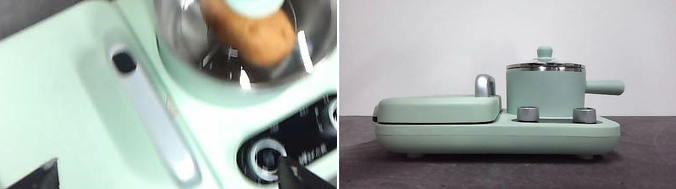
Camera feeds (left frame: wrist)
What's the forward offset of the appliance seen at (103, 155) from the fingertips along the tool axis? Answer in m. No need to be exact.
0.19
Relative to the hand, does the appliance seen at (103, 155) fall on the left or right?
left
